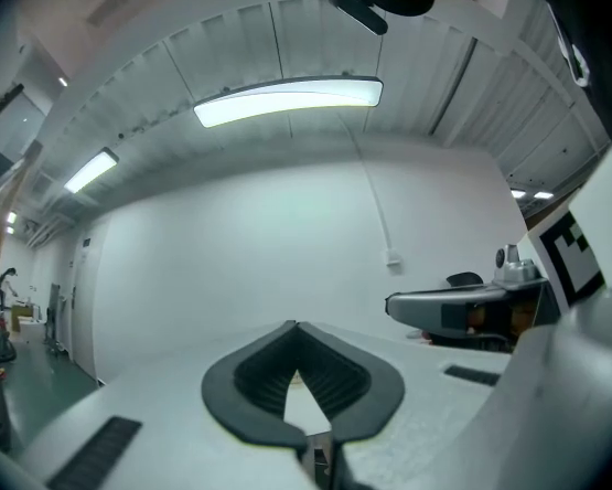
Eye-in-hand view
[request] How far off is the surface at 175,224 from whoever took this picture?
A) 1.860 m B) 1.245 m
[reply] B) 1.245 m
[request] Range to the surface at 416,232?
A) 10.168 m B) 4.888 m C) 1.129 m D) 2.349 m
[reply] C) 1.129 m
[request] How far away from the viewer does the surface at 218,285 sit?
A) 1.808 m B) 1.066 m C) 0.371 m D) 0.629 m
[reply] B) 1.066 m
